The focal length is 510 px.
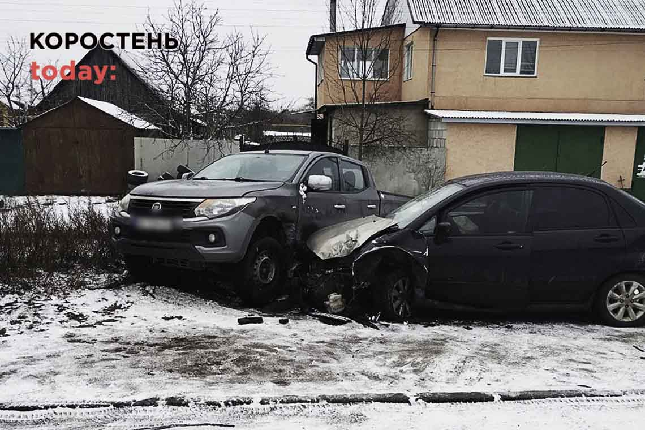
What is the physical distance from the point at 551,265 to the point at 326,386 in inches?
113

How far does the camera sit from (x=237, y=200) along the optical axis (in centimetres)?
562

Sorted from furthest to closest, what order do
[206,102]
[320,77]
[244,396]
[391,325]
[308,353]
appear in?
1. [320,77]
2. [206,102]
3. [391,325]
4. [308,353]
5. [244,396]

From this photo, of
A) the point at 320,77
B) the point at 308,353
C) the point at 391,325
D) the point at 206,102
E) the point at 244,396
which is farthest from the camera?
the point at 320,77

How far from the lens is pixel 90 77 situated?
36.6 metres

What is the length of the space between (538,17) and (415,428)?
20120mm

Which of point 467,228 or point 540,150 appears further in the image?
point 540,150

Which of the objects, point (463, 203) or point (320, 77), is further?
point (320, 77)

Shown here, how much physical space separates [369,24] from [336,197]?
13.7m

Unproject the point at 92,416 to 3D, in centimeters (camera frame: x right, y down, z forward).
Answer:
(-142, 124, 317)

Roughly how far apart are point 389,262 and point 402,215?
0.76m

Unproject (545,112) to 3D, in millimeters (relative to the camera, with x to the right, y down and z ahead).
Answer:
(8456, -3879, 19547)

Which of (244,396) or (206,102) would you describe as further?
(206,102)

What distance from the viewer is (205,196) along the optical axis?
5.56m

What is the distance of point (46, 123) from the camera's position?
1755 cm

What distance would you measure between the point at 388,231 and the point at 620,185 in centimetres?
1778

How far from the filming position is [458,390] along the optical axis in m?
3.68

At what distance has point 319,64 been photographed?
85.1 feet

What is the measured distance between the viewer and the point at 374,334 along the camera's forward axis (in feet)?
15.8

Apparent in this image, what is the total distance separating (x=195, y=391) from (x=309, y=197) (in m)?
3.47

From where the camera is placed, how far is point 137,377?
12.2 ft

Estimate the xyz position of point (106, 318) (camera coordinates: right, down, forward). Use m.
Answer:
(-2.12, 1.02, 5.05)

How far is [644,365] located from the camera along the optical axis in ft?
14.0
